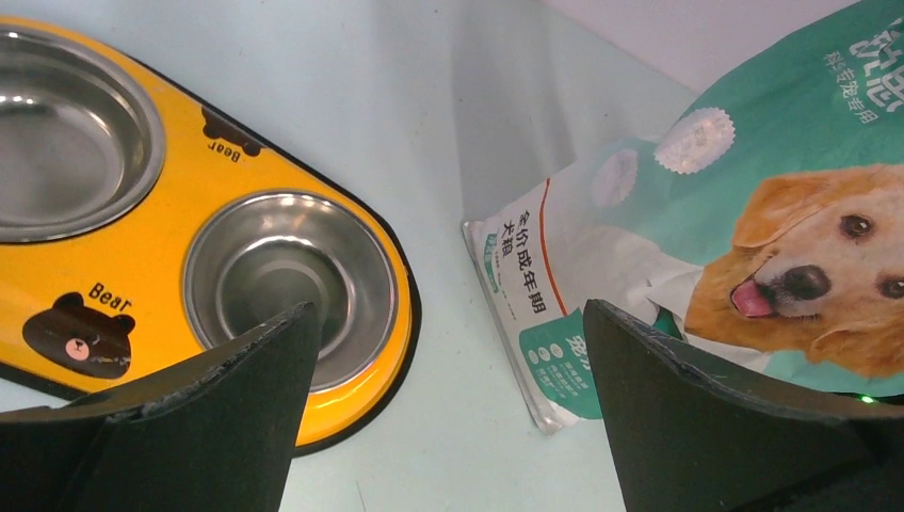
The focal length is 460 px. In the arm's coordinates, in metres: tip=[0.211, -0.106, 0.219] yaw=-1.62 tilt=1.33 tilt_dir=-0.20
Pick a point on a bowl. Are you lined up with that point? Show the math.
Bowl: pixel (83, 144)
Going straight down, the gripper lands at: (289, 393)
Gap right in the image ≈ -0.153 m
Gap up in the image ≈ 0.140 m
Image right, in the arm's axes = (cos(yaw), sin(yaw)) = (cos(-1.62), sin(-1.62)) = (-0.049, -0.999)
Image up, in the arm's axes = (-sin(yaw), cos(yaw)) = (0.999, -0.049)
Move = gap right × image right + gap up × image up = -0.153 × (-0.049, -0.999) + 0.140 × (0.999, -0.049) = (0.147, 0.146) m
Goal = tip + move = (0.211, -0.106) + (0.147, 0.146) = (0.358, 0.040) m
Length of the move = √(0.147² + 0.146²) = 0.207 m
Lined up (within 0.02 m)? 0.207 ≥ 0.02, so no
